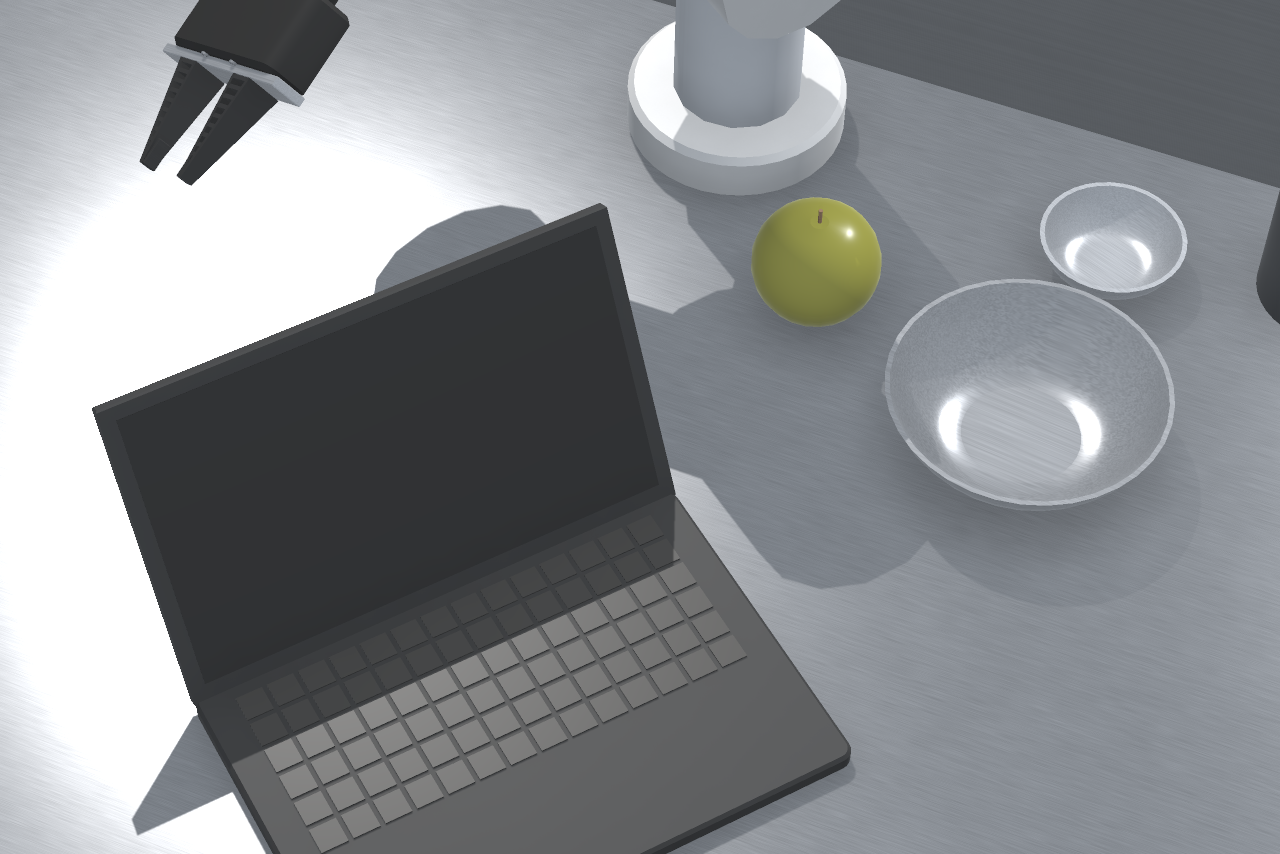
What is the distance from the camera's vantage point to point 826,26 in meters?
2.452

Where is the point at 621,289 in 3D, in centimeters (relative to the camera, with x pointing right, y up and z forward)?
(-1.0, 7.7, 167.9)

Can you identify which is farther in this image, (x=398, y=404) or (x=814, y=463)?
(x=814, y=463)

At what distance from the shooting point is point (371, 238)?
1.876 m

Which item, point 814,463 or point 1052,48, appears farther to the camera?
point 1052,48

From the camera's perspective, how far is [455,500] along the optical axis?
1677 millimetres

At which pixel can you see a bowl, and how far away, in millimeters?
(1113, 240), 1878 millimeters

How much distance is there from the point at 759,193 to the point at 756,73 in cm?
8.3

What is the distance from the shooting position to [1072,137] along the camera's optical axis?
76.28 inches

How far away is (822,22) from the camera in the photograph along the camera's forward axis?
2.450m

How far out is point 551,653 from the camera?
1.671m

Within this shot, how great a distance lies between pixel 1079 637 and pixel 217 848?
19.60 inches

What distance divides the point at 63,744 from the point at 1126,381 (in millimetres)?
656

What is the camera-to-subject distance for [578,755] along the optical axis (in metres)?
1.632

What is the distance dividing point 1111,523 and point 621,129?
42.6cm

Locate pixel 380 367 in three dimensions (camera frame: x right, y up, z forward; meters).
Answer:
(-0.142, 0.032, 1.627)

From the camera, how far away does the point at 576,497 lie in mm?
1713

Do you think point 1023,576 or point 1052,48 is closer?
point 1023,576
